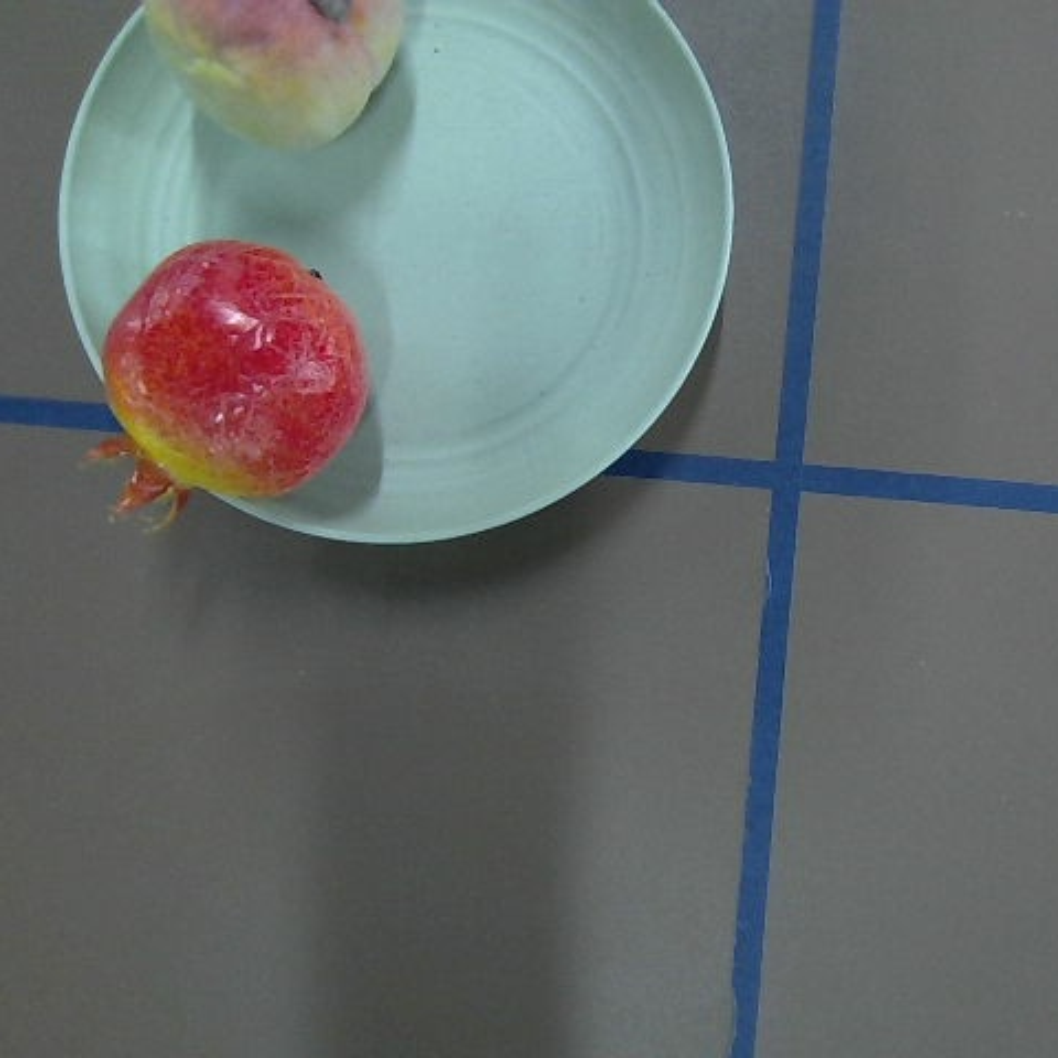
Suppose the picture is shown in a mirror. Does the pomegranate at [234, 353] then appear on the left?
no
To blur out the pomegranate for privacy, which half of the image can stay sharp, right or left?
right
